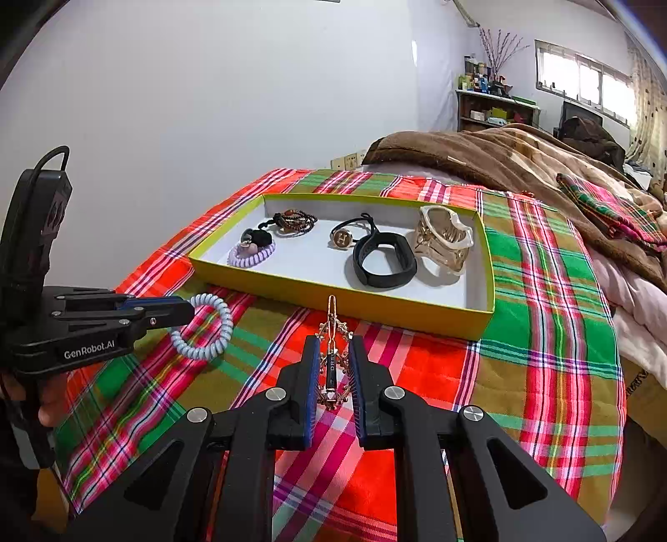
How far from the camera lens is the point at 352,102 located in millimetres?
1068

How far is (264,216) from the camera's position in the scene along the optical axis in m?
0.347

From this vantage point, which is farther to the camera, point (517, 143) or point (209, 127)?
point (209, 127)

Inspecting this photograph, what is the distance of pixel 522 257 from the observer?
0.712 feet

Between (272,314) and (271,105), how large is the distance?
0.982 meters

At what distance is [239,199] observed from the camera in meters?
0.416

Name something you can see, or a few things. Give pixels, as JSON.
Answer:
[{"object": "thin gold hair clip", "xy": [332, 334]}]

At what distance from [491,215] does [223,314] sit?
33.5 centimetres

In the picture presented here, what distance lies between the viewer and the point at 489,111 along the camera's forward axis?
5.041ft

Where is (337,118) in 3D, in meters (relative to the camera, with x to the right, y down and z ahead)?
(0.031, -0.780, 1.063)

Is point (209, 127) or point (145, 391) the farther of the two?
point (209, 127)

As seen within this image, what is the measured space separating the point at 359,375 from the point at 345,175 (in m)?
0.396

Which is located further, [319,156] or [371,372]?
[319,156]

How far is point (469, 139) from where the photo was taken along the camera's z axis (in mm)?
521

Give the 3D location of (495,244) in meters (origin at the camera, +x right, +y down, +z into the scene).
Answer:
(0.181, -0.039, 0.239)

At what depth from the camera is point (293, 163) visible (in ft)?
3.436

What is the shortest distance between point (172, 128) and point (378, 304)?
0.916m

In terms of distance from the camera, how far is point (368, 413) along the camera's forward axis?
70 millimetres
